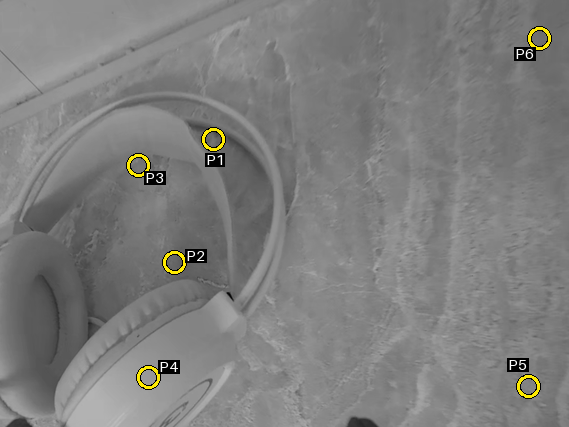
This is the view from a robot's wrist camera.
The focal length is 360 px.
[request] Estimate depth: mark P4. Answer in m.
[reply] Estimated at 0.139 metres.
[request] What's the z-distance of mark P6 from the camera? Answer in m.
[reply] 0.286 metres.
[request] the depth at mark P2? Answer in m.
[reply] The camera is 0.249 metres from mark P2.
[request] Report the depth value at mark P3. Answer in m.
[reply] Mark P3 sits about 0.271 metres away.
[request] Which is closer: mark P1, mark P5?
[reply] Pretty sure it's mark P5.
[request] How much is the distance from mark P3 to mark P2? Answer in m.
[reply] Somewhere around 0.083 metres.
